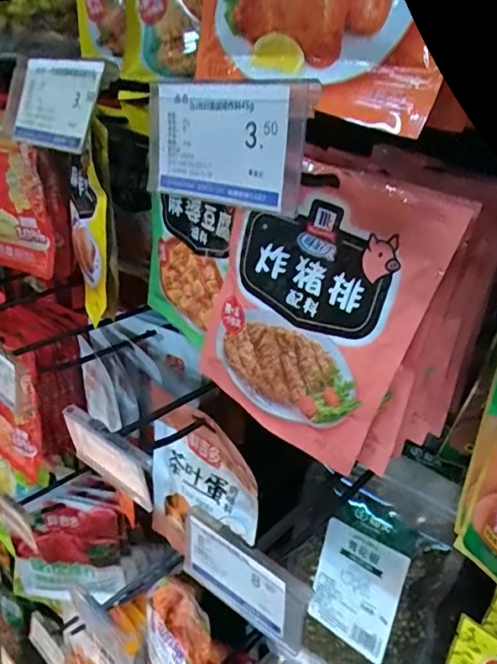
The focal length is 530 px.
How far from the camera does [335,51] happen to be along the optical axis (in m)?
0.213

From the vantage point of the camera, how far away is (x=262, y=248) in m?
0.289

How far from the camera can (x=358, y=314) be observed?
265mm

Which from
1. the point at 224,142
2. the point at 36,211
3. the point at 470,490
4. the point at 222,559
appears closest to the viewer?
the point at 224,142

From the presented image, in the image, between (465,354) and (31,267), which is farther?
(31,267)

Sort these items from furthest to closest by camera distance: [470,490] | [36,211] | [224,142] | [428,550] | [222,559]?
[36,211] → [428,550] → [470,490] → [222,559] → [224,142]

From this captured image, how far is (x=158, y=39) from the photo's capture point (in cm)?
32.5

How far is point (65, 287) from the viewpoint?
1.974 feet

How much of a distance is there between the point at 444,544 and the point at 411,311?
0.226 metres

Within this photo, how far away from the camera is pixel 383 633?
1.336 feet

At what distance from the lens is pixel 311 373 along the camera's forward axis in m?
0.291

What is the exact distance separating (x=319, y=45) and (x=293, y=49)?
0.011 m

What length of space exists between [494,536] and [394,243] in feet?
0.565

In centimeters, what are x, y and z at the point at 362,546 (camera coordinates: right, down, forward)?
(9.0, 17.0, 42.0)

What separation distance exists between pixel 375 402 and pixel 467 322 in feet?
0.248

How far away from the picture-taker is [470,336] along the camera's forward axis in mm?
314

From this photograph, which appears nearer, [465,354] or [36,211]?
[465,354]

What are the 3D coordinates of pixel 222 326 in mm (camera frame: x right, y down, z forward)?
(-16, -3, 328)

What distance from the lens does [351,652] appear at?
1.397ft

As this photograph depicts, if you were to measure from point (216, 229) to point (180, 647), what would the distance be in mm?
453

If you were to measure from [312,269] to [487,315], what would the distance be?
0.120m

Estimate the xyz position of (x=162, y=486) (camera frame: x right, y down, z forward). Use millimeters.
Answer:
(-81, 146, 501)

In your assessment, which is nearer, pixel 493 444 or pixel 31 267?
pixel 493 444
